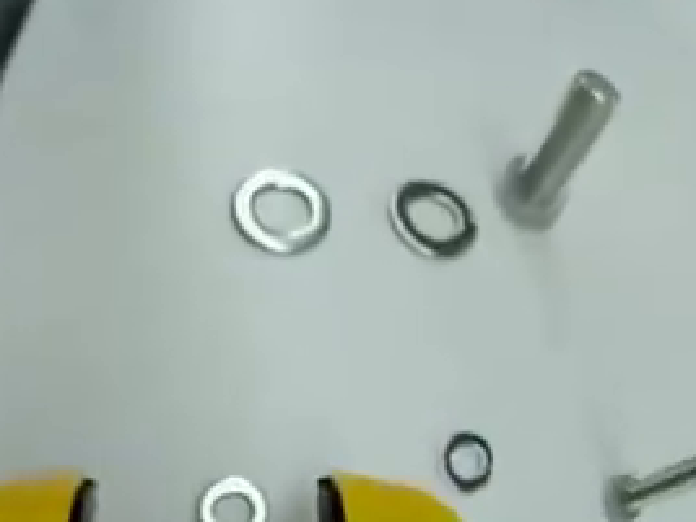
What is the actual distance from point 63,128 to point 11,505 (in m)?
0.161

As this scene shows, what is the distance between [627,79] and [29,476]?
39.7 centimetres

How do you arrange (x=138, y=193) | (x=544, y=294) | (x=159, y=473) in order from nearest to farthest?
(x=159, y=473), (x=138, y=193), (x=544, y=294)

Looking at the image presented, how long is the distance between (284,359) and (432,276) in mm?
63

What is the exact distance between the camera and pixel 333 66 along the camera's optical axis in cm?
25.2

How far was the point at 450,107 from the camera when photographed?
0.839ft

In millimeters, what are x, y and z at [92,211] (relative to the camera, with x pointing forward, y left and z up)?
(174, 87, 17)

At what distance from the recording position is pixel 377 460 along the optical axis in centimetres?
15.4

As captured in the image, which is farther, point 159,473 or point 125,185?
point 125,185

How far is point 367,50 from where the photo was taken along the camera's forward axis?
10.47 inches

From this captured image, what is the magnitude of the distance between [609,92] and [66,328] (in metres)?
0.200

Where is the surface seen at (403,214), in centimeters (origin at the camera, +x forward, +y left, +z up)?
(20.8, -2.1, 1.7)

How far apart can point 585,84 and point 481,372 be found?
105 mm

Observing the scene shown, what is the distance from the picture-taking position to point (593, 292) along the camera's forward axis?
8.42 inches

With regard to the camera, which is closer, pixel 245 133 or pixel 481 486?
pixel 481 486

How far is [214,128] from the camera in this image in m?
0.210

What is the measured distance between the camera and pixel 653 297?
0.223 metres

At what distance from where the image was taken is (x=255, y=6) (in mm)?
270

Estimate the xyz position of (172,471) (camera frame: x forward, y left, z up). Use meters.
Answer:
(0.137, 0.045, -0.058)

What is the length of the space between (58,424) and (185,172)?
0.102 m

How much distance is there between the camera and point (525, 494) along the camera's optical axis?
0.524 ft

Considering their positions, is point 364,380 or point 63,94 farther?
point 63,94

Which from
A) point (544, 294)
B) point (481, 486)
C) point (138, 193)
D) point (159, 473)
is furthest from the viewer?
point (544, 294)
